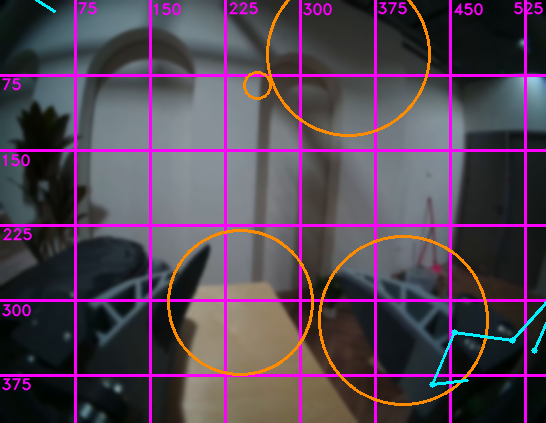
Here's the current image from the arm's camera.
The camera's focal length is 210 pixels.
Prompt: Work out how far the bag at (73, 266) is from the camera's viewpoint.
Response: 0.23 metres

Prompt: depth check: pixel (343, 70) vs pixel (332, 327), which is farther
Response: Pixel (343, 70)

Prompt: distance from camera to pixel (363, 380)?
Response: 1.02 metres

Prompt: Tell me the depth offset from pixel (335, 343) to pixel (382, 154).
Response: 0.65 metres

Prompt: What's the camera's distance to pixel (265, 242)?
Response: 1.92 metres

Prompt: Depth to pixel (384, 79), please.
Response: 1.91 metres

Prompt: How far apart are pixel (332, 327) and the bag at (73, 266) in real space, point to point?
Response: 1.68 metres

